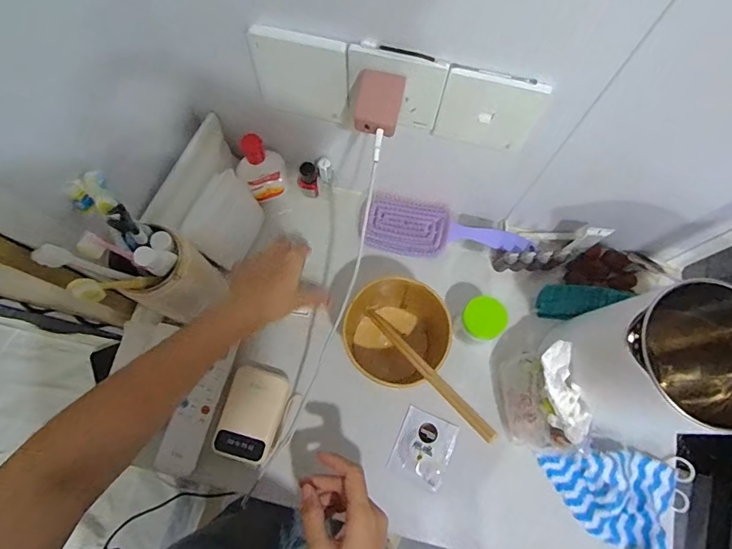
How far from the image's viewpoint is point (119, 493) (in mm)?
828

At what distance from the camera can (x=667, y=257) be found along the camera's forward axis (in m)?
0.586

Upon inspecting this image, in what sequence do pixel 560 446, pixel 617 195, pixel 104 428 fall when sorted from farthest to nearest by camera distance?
pixel 617 195 > pixel 560 446 > pixel 104 428

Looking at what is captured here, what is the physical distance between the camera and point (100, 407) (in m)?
0.353

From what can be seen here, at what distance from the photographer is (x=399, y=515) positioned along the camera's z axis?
0.502m

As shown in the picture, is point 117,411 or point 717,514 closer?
point 117,411

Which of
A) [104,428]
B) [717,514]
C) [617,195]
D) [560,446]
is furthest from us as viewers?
[717,514]

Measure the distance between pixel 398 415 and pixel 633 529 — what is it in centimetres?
28.6

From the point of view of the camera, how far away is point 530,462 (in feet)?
1.713

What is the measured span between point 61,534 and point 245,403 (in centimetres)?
21.5

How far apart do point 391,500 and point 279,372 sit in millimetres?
195

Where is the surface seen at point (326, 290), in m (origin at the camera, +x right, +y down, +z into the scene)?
(-0.051, 0.021, 0.583)

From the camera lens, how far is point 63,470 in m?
0.322

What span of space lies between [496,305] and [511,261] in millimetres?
72

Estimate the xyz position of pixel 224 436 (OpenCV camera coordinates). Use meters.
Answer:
(-0.159, 0.182, 0.501)

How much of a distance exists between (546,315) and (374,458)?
276 mm

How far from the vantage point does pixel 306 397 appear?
537 mm

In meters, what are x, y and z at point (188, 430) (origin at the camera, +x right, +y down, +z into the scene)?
(-0.205, 0.179, 0.513)

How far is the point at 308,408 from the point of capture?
1.754 ft

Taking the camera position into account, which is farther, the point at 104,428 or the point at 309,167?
the point at 309,167

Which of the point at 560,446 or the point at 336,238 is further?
the point at 336,238

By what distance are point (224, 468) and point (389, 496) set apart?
19.2 centimetres

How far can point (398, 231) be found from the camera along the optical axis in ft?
1.958
